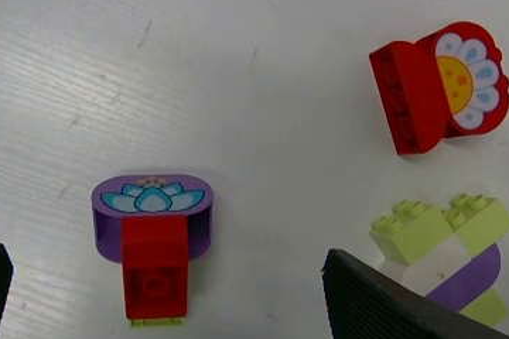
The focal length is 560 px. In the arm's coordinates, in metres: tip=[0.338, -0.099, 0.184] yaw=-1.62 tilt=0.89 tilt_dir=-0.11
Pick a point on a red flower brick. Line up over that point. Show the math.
Red flower brick: at (439, 89)
Spot straight below the gripper: (155, 229)
Offset right in the image ~ 0.153 m
Offset up in the image ~ 0.077 m
Image right, in the arm's axes = (cos(yaw), sin(yaw)) = (cos(-1.62), sin(-1.62)) = (-0.049, -0.999)
Image up, in the arm's axes = (-sin(yaw), cos(yaw)) = (0.999, -0.049)
Move = offset right * image right + offset up * image up = 0.153 * (-0.049, -0.999) + 0.077 * (0.999, -0.049) = (0.069, -0.157) m
Goal = tip + move = (0.338, -0.099) + (0.069, -0.157) = (0.407, -0.256) m
Distance to move = sqrt(0.069**2 + (-0.157)**2) = 0.171 m
Lined up before moving (within 0.02 m)? 0.171 >= 0.02, so no
